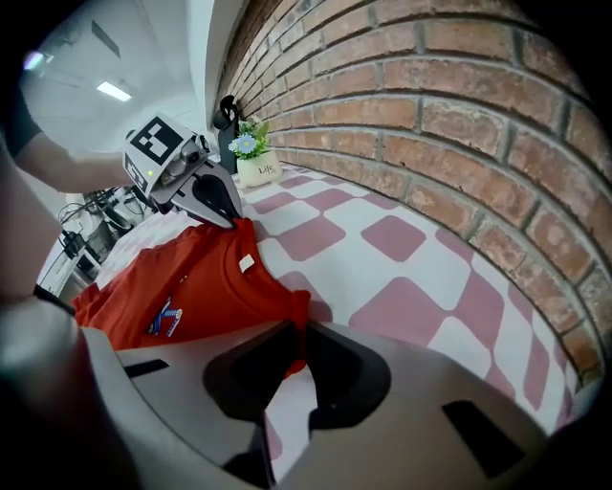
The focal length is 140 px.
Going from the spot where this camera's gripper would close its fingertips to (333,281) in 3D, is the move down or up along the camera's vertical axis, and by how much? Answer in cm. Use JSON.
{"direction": "up", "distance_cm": 2.2}

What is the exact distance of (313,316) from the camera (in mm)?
119

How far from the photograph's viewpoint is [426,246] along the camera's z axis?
0.498ft

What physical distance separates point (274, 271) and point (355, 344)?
0.368 feet

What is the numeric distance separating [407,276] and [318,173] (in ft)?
1.121

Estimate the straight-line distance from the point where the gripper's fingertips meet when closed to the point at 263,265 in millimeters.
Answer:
73

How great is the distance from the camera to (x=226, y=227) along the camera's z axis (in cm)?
19.9

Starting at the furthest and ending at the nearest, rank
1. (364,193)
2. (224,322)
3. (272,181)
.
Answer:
(272,181), (364,193), (224,322)

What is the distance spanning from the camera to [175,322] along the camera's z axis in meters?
0.123

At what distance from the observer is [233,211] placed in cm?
20.7

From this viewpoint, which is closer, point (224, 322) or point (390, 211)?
point (224, 322)

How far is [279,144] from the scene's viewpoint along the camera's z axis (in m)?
0.471

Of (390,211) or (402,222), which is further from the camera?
(390,211)

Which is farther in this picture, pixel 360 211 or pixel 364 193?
pixel 364 193

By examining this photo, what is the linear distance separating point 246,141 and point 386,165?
0.859 feet

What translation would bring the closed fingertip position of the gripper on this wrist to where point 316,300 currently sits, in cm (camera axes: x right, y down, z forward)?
(1.9, -0.7, 2.2)

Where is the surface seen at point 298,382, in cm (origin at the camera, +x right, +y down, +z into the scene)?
(-0.3, 9.7, 8.5)

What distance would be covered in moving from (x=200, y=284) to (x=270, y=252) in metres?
0.094

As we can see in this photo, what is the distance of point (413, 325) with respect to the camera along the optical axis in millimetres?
97

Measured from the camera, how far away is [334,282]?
13.9 cm

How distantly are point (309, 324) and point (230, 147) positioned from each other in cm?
40.1

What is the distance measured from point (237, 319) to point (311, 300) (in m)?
0.073

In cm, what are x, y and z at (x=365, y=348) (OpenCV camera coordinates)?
(3.2, 4.9, 6.1)

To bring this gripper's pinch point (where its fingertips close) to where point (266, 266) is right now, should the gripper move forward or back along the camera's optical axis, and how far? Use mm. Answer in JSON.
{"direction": "forward", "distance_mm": 58}

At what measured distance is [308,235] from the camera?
0.631ft

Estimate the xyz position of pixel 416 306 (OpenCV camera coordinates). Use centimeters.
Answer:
(10.4, 5.2, 10.8)

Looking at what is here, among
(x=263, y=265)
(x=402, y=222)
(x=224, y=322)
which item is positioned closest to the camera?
(x=224, y=322)
